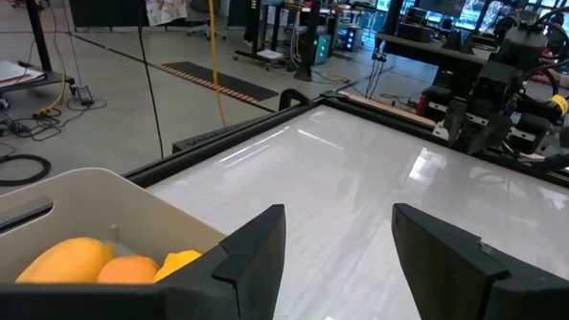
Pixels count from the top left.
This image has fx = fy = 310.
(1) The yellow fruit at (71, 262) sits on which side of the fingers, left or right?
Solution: Left.
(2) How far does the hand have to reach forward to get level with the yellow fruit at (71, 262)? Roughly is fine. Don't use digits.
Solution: Ten centimetres.
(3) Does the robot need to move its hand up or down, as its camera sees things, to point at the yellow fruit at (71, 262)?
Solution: Down.
